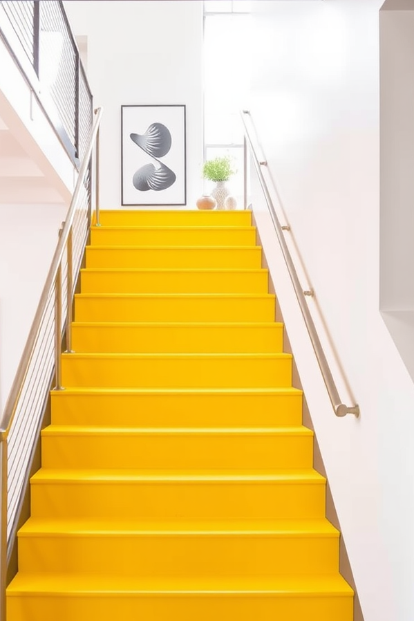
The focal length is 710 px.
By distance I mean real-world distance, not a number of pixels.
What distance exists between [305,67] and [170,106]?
456 cm

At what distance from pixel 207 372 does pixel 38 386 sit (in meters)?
1.72

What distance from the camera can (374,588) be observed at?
264 centimetres

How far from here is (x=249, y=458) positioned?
351cm

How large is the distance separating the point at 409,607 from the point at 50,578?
4.77 ft

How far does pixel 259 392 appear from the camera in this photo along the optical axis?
381 cm

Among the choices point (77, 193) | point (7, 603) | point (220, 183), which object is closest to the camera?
point (7, 603)

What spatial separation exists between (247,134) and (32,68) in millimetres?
1946

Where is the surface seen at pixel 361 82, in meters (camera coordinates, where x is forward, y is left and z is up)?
(2.74, -0.58, 0.87)

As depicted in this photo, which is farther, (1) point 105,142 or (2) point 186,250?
(1) point 105,142

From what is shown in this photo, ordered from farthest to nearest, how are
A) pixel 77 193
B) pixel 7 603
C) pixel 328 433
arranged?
1. pixel 77 193
2. pixel 328 433
3. pixel 7 603

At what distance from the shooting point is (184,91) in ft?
26.7

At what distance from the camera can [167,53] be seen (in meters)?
8.15

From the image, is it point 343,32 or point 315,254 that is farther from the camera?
point 315,254

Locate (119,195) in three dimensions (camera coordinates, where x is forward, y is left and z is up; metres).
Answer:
(8.04, 1.00, 1.32)

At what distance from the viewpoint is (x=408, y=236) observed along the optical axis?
2535 mm

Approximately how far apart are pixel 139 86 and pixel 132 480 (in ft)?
19.5

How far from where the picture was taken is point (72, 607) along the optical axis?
2794 mm

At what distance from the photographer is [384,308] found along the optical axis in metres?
2.55

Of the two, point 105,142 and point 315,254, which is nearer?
point 315,254

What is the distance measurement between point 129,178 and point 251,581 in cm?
582

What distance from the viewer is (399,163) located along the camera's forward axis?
8.25ft

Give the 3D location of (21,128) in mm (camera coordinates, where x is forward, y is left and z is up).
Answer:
(3945, 1051, 1029)
